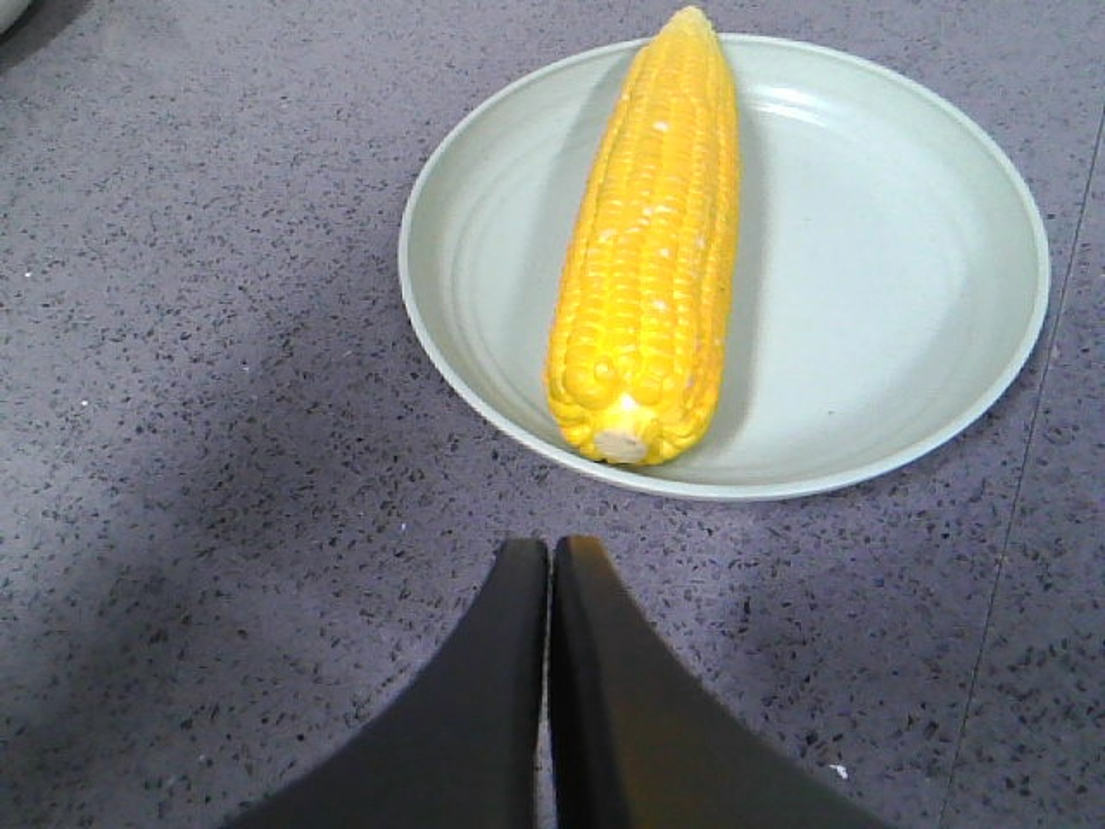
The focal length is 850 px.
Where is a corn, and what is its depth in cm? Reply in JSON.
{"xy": [634, 361], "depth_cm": 21.3}
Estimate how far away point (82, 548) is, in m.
0.242
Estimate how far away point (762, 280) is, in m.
0.277
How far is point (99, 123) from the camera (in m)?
0.353
